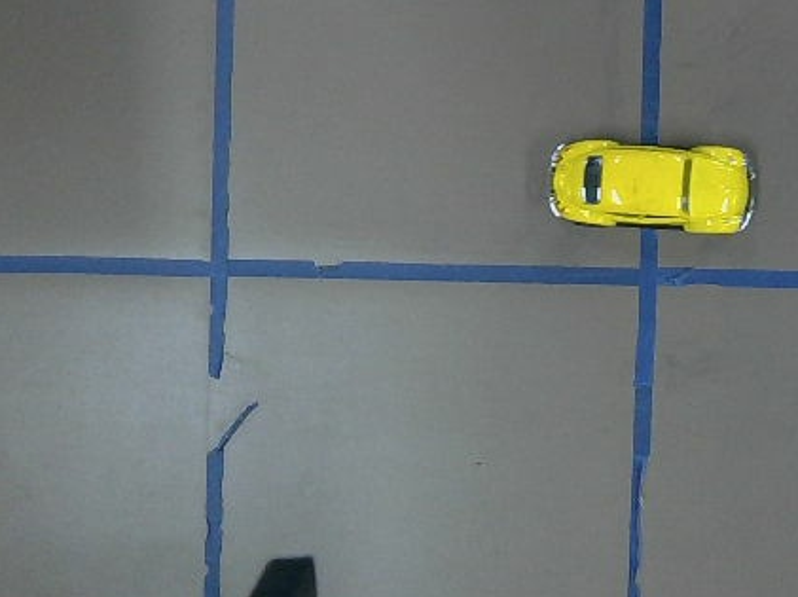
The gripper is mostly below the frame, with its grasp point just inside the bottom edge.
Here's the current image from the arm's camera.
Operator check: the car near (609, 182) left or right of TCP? The answer is right.
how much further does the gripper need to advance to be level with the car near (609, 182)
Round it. Around 33 centimetres to go.
